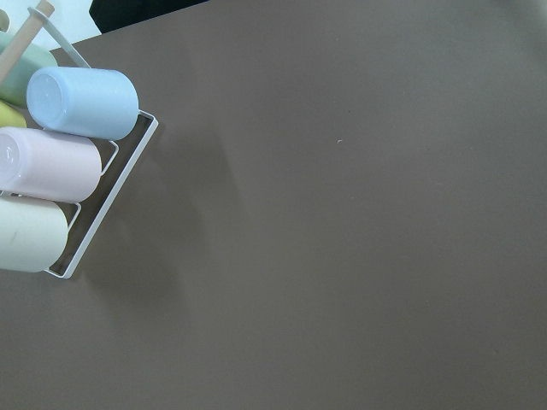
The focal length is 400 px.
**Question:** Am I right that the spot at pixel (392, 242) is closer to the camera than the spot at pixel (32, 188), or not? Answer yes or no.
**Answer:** No.

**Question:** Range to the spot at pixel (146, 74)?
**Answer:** 546 millimeters from the camera.

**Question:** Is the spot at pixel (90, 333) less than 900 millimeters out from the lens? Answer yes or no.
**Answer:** Yes.

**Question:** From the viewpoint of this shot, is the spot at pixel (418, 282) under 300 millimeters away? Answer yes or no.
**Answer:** No.

